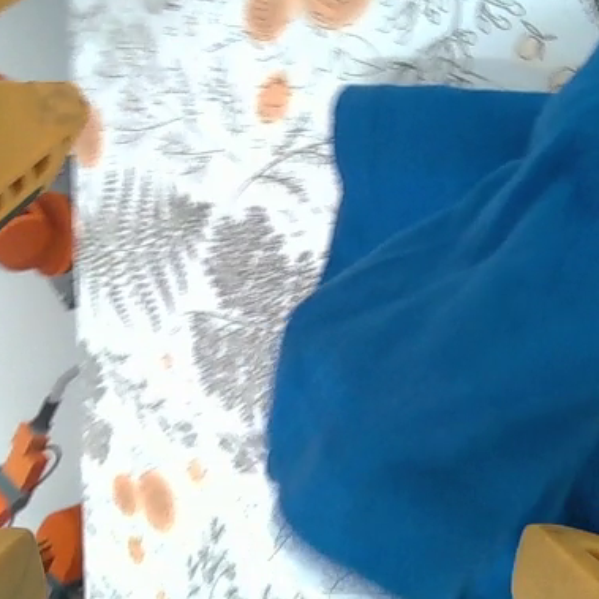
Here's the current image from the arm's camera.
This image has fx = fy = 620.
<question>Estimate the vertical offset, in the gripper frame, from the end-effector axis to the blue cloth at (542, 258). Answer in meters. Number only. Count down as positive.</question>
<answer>-0.036</answer>
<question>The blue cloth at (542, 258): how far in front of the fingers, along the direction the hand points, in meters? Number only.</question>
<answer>0.033</answer>
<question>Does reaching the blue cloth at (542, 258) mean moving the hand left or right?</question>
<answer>right</answer>
